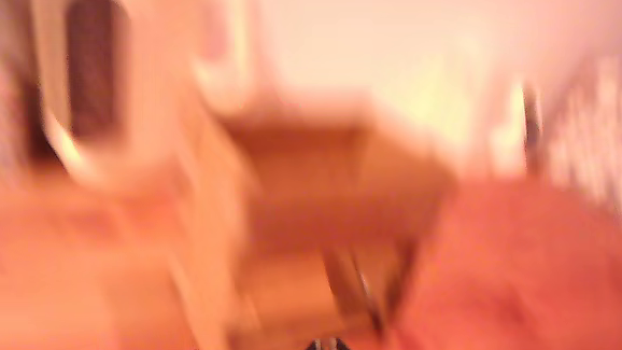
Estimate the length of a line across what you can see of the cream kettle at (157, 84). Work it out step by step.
Physical size ≈ 21.2 cm
Edge pixels: (40, 88), (254, 82)
Apparent size = √((254 − 40)² + (88 − 82)²) = 214 px
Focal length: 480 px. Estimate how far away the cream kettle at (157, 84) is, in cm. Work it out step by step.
Distance from the camera = focal length × physical size ÷ apparent size = 480 × 21.2 ÷ 214 = 47.6 cm
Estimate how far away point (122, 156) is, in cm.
51.5
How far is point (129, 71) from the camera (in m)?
0.472
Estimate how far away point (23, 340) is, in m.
0.357
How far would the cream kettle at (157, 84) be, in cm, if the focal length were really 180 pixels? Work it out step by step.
Distance from the camera = focal length × physical size ÷ apparent size = 180 × 21.2 ÷ 214 = 17.8 cm
